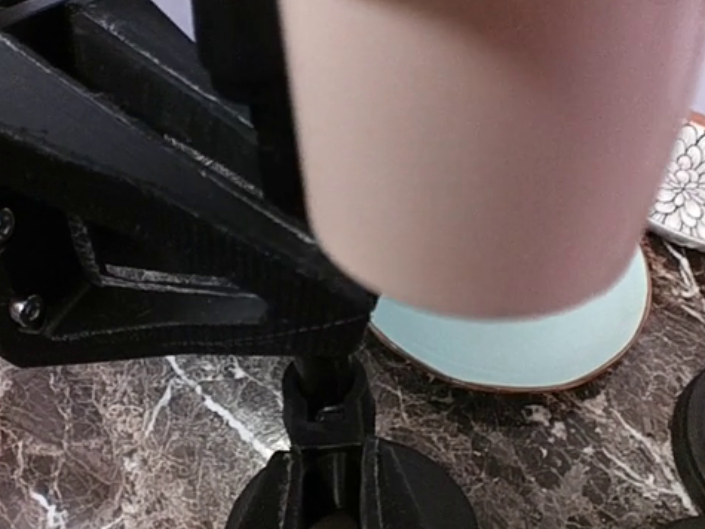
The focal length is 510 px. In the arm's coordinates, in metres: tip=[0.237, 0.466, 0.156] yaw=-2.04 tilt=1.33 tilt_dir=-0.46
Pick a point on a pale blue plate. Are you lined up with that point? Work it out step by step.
Pale blue plate: at (555, 351)
Where the gripper would land if lowered straight down: below the picture
Error right in the picture: about 0.119 m
Error up in the picture: about 0.110 m
Picture right, in the arm's axes = (cos(yaw), sin(yaw)) = (cos(-2.04), sin(-2.04)) = (-0.452, -0.892)
Picture up, in the arm's axes = (-sin(yaw), cos(yaw)) = (0.892, -0.452)
Move = error right * picture right + error up * picture up = 0.119 * (-0.452, -0.892) + 0.110 * (0.892, -0.452) = (0.044, -0.156) m
Target = tip + move = (0.237, 0.466) + (0.044, -0.156) = (0.281, 0.310) m
Distance to move = sqrt(0.044^2 + (-0.156)^2) = 0.162 m
Lined up (within 0.02 m)? 0.162 >= 0.02, so no
